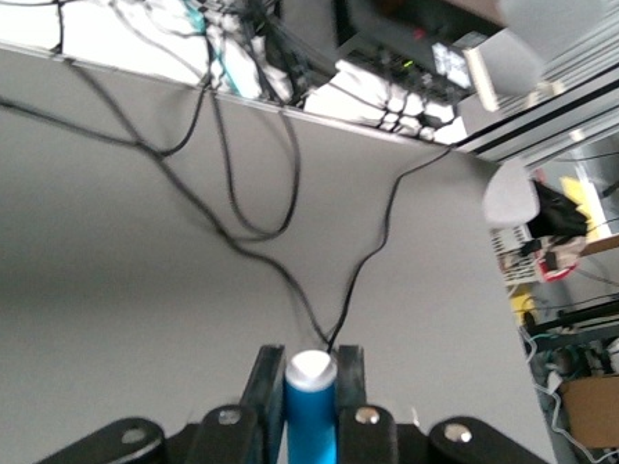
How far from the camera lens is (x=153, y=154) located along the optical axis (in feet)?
1.490

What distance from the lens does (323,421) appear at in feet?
0.492

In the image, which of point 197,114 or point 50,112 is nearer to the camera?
point 50,112

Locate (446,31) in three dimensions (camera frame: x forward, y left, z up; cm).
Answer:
(76.4, -20.3, 29.7)

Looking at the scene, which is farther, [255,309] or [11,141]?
[255,309]

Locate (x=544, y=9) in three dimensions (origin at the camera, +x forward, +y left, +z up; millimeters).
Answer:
(1448, -670, 635)

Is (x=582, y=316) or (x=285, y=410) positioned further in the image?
(x=582, y=316)

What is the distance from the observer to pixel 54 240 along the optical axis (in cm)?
38.2

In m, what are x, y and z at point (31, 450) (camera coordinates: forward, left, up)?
(0.335, 0.166, -0.130)

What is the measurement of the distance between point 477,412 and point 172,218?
0.421 metres

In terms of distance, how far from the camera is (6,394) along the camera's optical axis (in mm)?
336

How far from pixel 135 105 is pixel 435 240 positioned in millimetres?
406

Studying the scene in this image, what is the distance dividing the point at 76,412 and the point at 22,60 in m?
0.259

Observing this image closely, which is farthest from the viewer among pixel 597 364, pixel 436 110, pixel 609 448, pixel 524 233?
pixel 597 364

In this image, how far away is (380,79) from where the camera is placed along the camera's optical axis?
72.1 cm

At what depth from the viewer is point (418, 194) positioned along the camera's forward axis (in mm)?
695

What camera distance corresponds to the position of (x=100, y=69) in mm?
447

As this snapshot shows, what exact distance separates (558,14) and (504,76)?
228mm

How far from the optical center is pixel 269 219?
1.691 ft

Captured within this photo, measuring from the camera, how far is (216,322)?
1.461ft

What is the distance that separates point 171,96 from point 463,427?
437 millimetres

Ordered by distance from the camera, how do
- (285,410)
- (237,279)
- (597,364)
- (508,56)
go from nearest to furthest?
(285,410) < (237,279) < (508,56) < (597,364)

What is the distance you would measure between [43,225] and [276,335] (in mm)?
208
